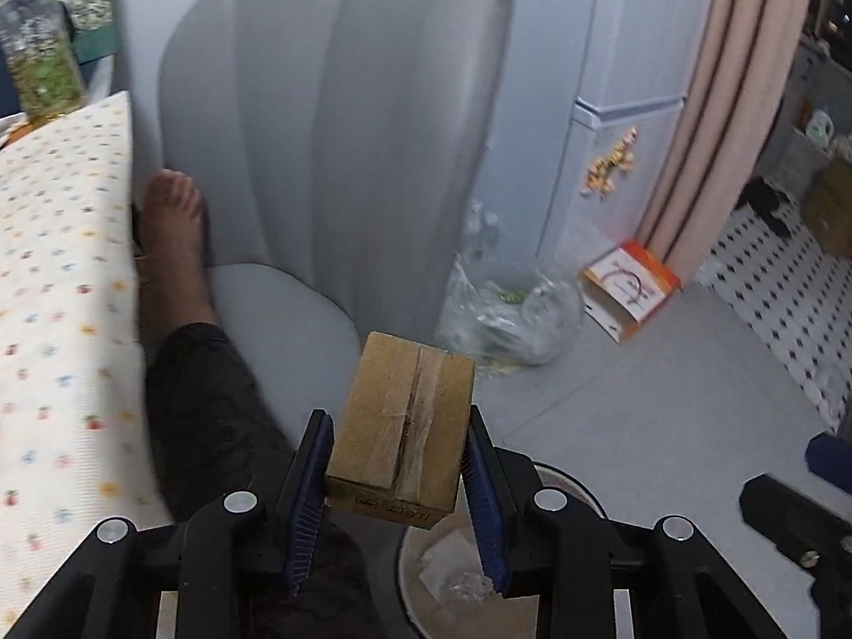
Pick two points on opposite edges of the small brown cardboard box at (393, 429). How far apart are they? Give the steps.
Actual span ≈ 3.1 cm
Endpoints: (343, 417), (463, 447)
Span in the image = sqrt((463 - 343)^2 + (447 - 417)^2) = 124 px
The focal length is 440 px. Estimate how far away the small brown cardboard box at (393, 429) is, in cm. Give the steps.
Distance = focal length * actual span / span in the image = 440 * 3.1 / 124 = 11.0 cm
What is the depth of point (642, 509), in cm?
78.0
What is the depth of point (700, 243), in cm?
99.4
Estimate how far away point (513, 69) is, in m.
0.790
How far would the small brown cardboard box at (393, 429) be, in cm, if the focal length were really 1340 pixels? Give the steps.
Distance = focal length * actual span / span in the image = 1340 * 3.1 / 124 = 33.5 cm
